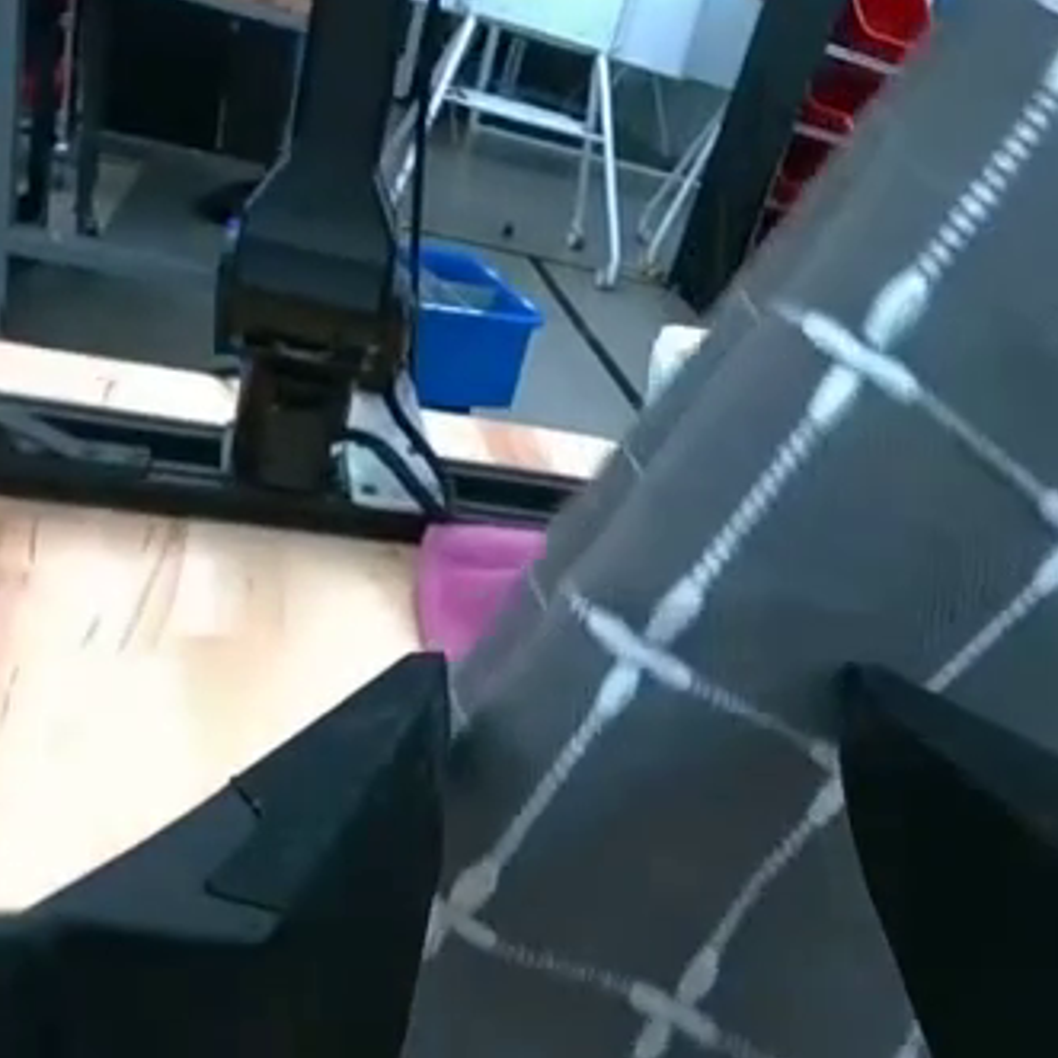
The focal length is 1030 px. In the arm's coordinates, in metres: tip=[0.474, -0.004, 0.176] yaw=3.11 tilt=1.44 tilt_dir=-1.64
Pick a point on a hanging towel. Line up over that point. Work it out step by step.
Hanging towel: pixel (963, 493)
Where the gripper would land: (652, 701)
Error right in the image ≈ 0.023 m
Error up in the image ≈ 0.004 m
Image right, in the arm's axes = (cos(yaw), sin(yaw)) = (cos(3.11), sin(3.11)) = (-1.000, 0.032)
Image up, in the arm's axes = (-sin(yaw), cos(yaw)) = (-0.032, -1.000)
Move = error right × image right + error up × image up = 0.023 × (-1.000, 0.032) + 0.004 × (-0.032, -1.000) = (-0.023, -0.003) m
New position = tip + move = (0.474, -0.004) + (-0.023, -0.003) = (0.451, -0.007) m
Distance to move = √((-0.023)² + (-0.003)²) = 0.023 m
Already lined up (within 0.02 m)? 0.023 ≥ 0.02, so no
